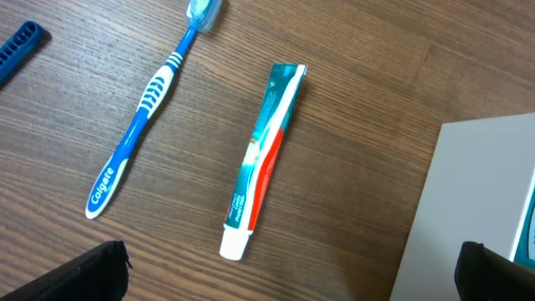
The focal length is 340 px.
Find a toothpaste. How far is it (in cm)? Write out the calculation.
Location: (287, 74)
Opposite edges: (226, 258), (291, 65)
Size in pixels = sqrt((291 - 226)**2 + (258 - 65)**2) = 204 px
Actual size ~ 14.3 cm
Depth = focal length * actual size / size in pixels = 340 * 14.3 / 204 = 23.8 cm
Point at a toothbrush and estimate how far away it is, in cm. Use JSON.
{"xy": [205, 0], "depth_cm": 23.3}
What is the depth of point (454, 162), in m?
0.249
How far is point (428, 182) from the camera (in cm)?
27.3
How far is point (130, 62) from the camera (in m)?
0.244
